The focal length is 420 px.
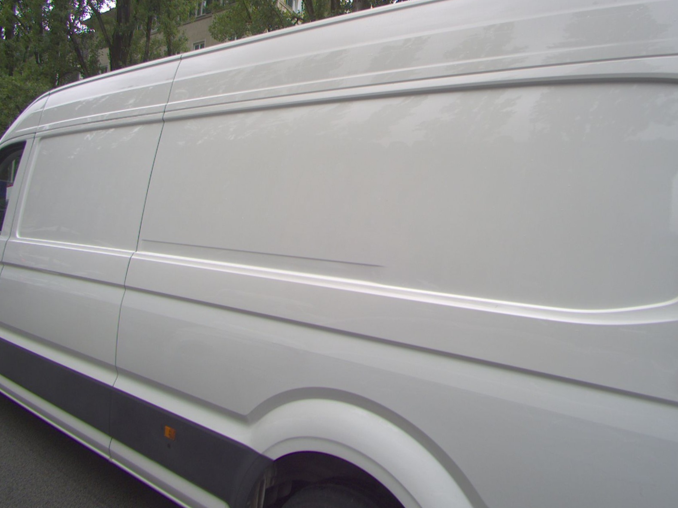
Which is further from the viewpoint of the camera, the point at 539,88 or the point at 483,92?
the point at 483,92

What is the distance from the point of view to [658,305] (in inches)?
41.7

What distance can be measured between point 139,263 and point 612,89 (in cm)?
213

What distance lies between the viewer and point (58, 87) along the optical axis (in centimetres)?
322

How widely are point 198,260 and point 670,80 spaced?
184 cm

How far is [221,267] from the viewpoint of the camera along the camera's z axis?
1810mm

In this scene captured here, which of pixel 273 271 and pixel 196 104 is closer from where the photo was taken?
pixel 273 271

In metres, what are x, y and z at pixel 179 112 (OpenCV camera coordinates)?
(-0.83, -0.72, 2.29)

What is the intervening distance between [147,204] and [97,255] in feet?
1.61

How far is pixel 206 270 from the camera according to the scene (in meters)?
1.90

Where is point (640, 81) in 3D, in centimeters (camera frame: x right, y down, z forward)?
(72, -40, 99)

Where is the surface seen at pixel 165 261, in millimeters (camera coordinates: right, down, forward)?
(-856, 40, 2149)

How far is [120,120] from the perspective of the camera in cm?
262

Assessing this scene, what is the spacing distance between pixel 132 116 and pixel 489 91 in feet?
7.19

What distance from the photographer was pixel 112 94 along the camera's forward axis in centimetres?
273

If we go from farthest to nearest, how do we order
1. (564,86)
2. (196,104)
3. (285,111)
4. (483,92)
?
1. (196,104)
2. (285,111)
3. (483,92)
4. (564,86)

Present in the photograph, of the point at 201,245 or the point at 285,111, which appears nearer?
the point at 285,111

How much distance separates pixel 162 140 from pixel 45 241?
120cm

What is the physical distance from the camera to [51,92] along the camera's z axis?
329cm

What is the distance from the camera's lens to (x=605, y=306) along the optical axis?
1.00 metres

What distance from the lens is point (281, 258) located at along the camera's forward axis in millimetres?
1548

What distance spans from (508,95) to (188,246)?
1585 mm

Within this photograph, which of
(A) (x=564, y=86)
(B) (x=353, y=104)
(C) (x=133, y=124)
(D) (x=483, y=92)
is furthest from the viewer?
(C) (x=133, y=124)
